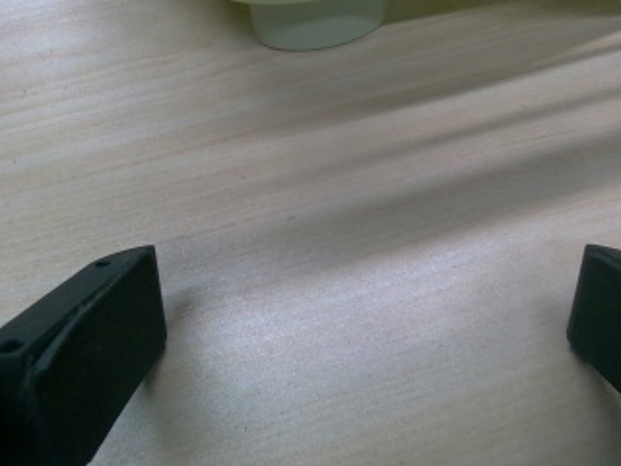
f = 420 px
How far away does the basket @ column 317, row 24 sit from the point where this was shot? Roughly 5.5 inches from the viewpoint.
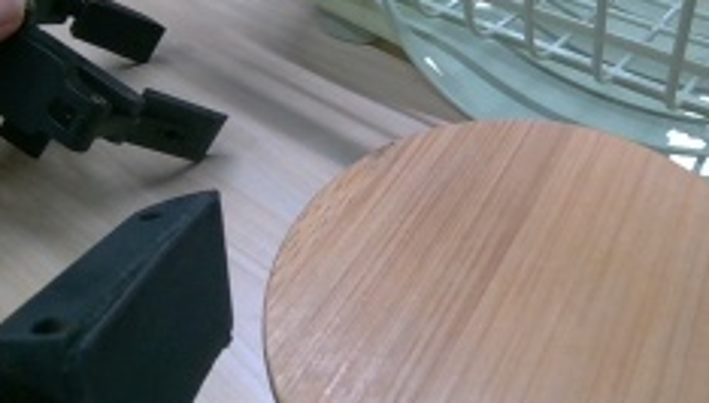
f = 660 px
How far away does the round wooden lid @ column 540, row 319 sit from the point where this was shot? Roughly 3.1 inches from the viewpoint.
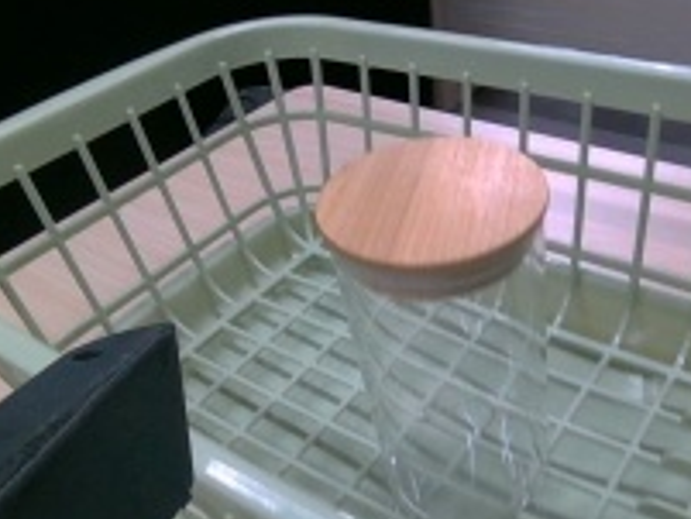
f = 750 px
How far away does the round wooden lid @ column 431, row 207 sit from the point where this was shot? Roughly 8.3 inches from the viewpoint.
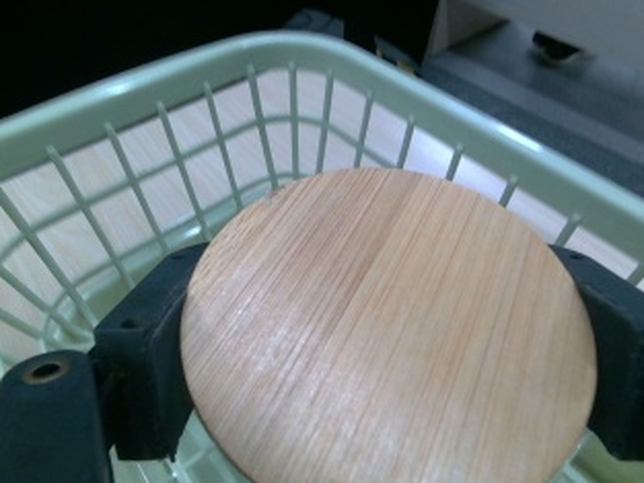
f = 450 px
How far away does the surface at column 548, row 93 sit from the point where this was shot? Roughly 63.9 inches from the viewpoint.
